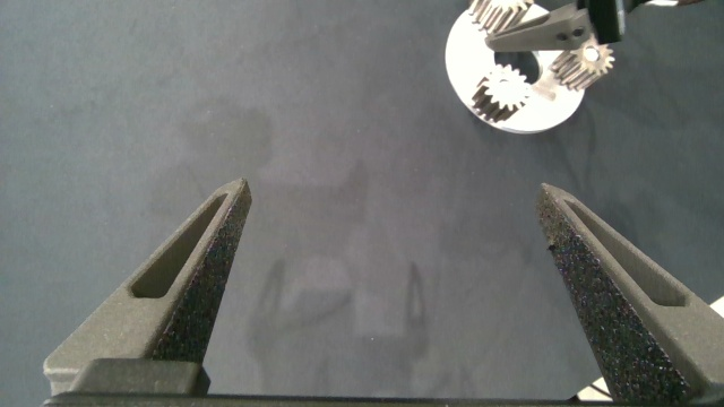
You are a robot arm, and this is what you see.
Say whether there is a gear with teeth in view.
Yes, there are toothed gears in view.
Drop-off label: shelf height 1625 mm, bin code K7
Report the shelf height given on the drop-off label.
The shelf height is 1625 mm.
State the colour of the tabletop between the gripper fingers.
The tabletop is dark grey.
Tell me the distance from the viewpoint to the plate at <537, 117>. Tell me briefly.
The depth is 11.4 inches.
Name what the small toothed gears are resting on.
A round plate
